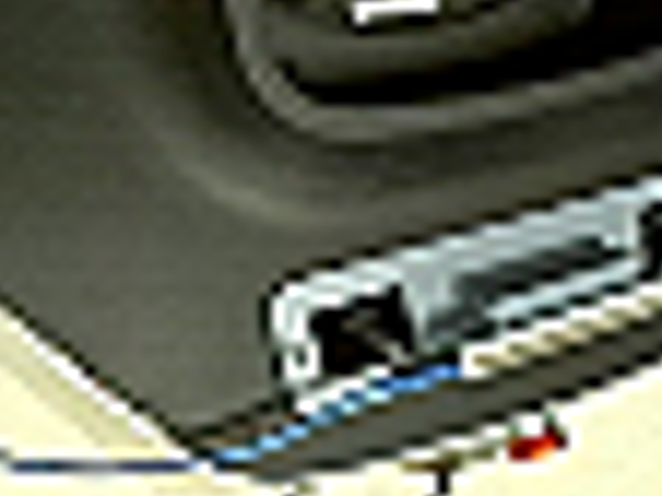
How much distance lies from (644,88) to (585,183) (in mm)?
52

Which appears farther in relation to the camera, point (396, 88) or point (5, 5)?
point (396, 88)

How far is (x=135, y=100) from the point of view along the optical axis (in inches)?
15.07

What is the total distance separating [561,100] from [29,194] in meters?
0.195

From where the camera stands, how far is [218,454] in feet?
1.301

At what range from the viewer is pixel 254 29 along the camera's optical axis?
37.1cm

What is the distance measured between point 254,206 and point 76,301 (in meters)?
0.067

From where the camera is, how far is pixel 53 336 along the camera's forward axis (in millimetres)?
379

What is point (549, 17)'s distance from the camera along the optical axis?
0.494 metres

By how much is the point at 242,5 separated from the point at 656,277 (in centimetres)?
19.7

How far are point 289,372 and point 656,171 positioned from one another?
7.47 inches

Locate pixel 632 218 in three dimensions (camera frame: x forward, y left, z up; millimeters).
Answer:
(464, -133, 14)

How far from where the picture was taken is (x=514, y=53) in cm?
48.3

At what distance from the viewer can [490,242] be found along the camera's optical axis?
0.436 metres

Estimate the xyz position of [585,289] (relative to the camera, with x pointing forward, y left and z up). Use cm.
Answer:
(42.3, -10.2, -1.6)

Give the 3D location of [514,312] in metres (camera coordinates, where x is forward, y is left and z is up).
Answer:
(0.410, -0.071, -0.025)

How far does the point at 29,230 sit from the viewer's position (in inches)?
14.77

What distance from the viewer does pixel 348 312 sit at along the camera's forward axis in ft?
1.355

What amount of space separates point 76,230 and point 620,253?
219 mm
